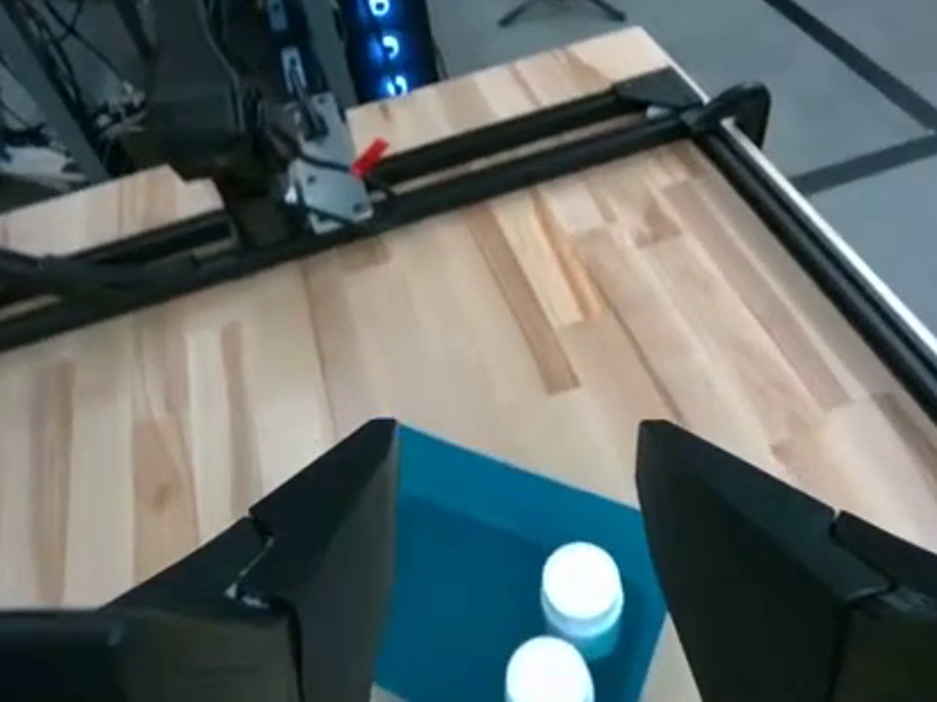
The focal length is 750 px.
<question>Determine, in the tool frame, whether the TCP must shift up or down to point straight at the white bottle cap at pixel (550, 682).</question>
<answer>down</answer>
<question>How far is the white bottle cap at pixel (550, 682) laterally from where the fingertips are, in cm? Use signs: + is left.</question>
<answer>-2.7</answer>
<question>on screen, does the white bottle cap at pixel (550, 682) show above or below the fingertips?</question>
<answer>below</answer>
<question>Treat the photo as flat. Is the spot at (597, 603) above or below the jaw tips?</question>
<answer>below</answer>
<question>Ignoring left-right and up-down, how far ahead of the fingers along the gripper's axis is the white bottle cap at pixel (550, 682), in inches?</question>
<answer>5.9</answer>
